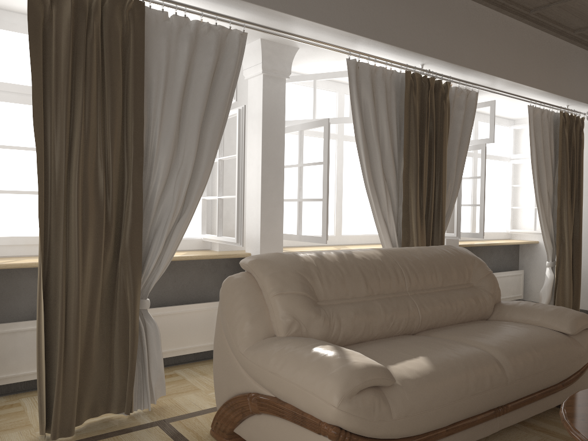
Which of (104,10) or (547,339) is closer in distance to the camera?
(104,10)

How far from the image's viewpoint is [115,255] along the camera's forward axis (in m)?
2.70

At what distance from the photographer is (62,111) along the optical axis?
243 centimetres

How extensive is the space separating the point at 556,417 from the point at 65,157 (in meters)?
2.93

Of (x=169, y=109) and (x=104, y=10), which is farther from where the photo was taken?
(x=169, y=109)

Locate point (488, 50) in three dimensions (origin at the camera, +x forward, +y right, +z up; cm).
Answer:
(431, 165, 144)

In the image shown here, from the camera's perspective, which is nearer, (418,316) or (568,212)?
(418,316)

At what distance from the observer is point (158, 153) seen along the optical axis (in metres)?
2.80

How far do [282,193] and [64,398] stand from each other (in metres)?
1.95

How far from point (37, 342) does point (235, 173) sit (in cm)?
191

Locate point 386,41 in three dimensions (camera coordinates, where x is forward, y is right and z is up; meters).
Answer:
(3.58, 0.65, 1.26)

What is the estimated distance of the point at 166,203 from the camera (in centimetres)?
287

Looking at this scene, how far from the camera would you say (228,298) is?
250cm

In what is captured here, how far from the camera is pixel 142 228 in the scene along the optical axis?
2.68 metres

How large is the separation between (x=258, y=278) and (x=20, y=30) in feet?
7.12

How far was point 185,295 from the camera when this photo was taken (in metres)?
3.69

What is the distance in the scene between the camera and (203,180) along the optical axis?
2.96 metres

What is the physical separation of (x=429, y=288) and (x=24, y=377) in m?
2.44

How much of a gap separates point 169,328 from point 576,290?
14.4ft

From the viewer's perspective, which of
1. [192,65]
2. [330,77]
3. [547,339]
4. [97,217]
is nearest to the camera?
[97,217]

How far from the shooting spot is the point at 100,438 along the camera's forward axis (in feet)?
8.09

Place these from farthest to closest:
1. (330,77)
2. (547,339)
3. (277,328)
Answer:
(330,77), (547,339), (277,328)

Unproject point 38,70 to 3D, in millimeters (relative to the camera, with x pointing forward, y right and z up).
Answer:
(2369, -1188, 696)
